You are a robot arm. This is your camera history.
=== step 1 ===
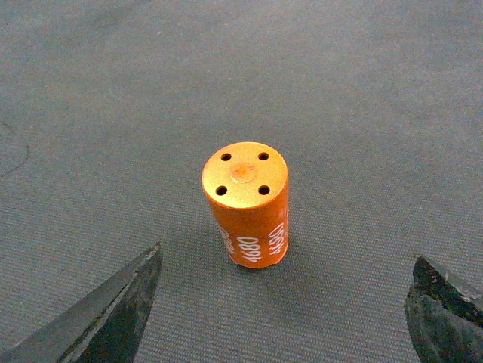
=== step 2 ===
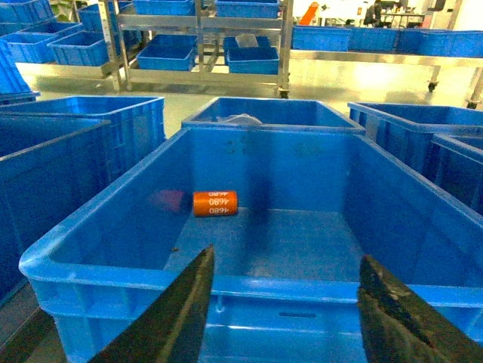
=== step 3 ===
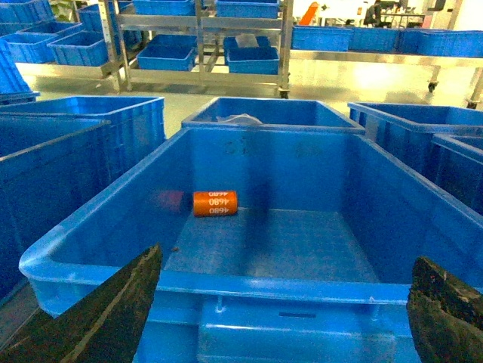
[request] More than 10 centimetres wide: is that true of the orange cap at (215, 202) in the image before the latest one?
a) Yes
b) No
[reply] b
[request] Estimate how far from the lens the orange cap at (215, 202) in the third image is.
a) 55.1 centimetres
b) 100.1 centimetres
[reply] a
